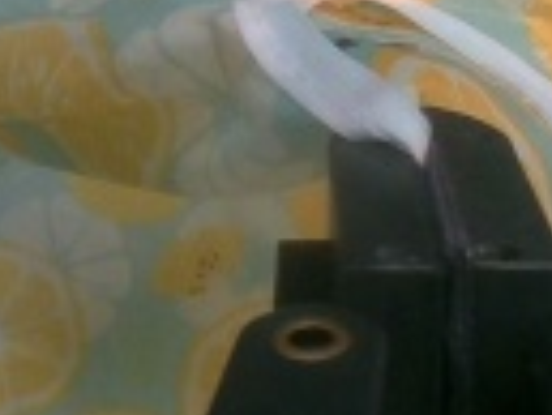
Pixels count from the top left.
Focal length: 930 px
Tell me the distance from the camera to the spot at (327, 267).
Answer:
Roughly 3.4 in.
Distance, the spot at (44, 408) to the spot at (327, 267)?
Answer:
Roughly 2.3 in.
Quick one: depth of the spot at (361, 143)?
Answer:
Roughly 4.3 in.
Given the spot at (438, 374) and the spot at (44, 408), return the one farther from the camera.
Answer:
The spot at (44, 408).
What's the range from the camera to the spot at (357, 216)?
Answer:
Roughly 3.5 in.
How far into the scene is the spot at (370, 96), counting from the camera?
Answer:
Roughly 4.5 in.
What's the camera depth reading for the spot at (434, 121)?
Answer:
Roughly 4.5 in.
